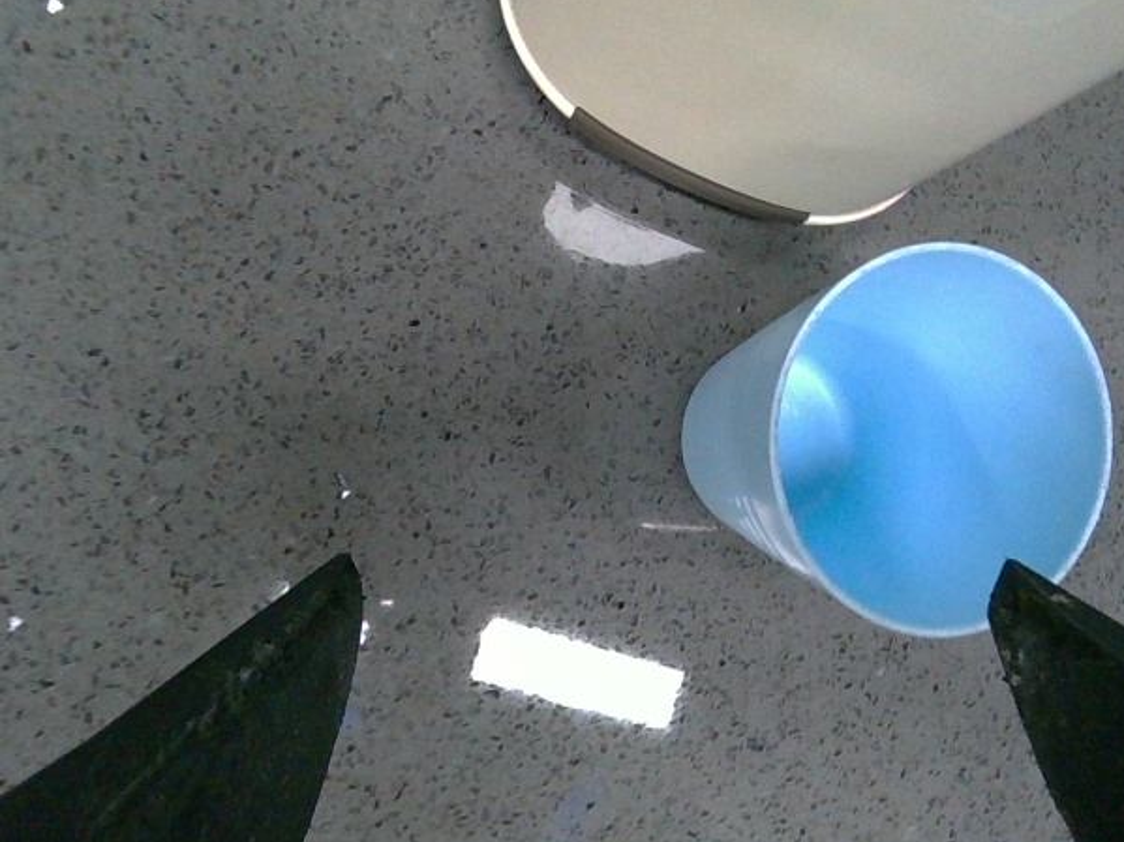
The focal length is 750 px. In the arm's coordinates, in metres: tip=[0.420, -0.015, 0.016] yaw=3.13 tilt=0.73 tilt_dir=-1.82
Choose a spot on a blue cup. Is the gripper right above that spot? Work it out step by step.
Blue cup: pixel (907, 437)
Spot straight below the gripper: (545, 584)
Gap right in the image ≈ 0.091 m
Gap up in the image ≈ 0.040 m
Image right, in the arm's axes = (cos(yaw), sin(yaw)) = (cos(3.13), sin(3.13)) = (-1.000, 0.012)
Image up, in the arm's axes = (-sin(yaw), cos(yaw)) = (-0.012, -1.000)
Move = gap right · image right + gap up · image up = 0.091 · (-1.000, 0.012) + 0.040 · (-0.012, -1.000) = (-0.091, -0.039) m
Goal = tip + move = (0.420, -0.015) + (-0.091, -0.039) = (0.329, -0.054) m
Distance to move = √((-0.091)² + (-0.039)²) = 0.099 m
Lined up (within 0.02 m)? 0.099 ≥ 0.02, so no
